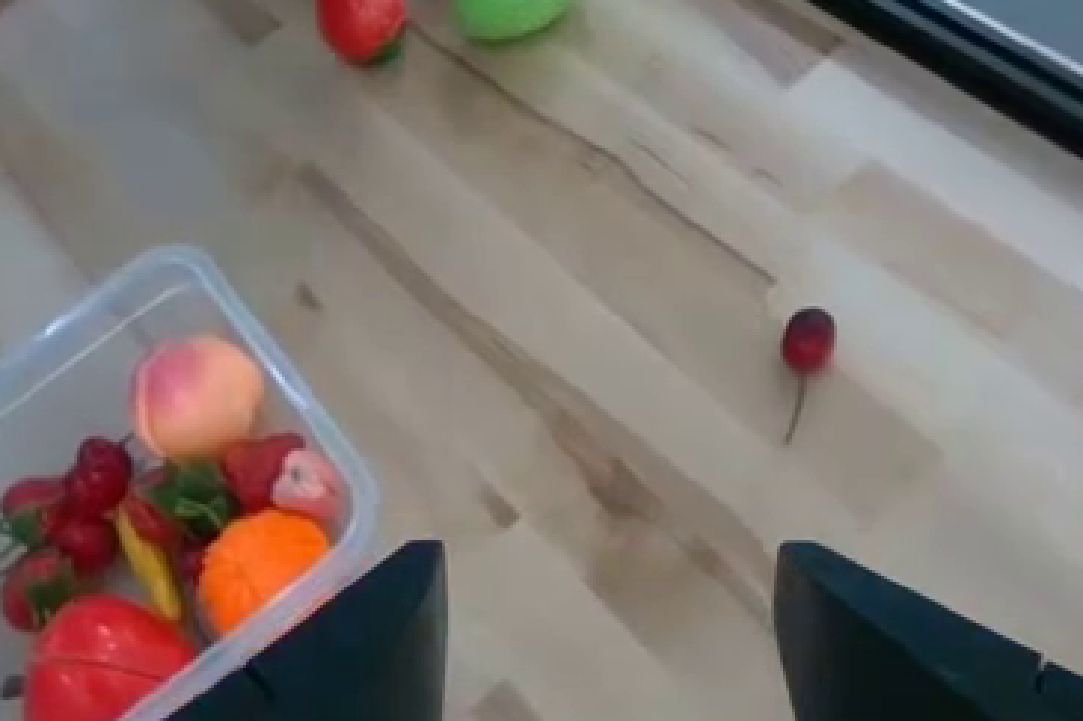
**After swapping the positions of the small pink fruit at column 197, row 375 and the small red fruit at column 808, row 336 in an editor, which side of the small pink fruit at column 197, row 375 is the small red fruit at column 808, row 336 on, right or left?**
left

**To check whether a tray fits between them, you run a ruler from the small pink fruit at column 197, row 375 toward the small red fruit at column 808, row 336. Which way in the picture does it point, right or left?**
right

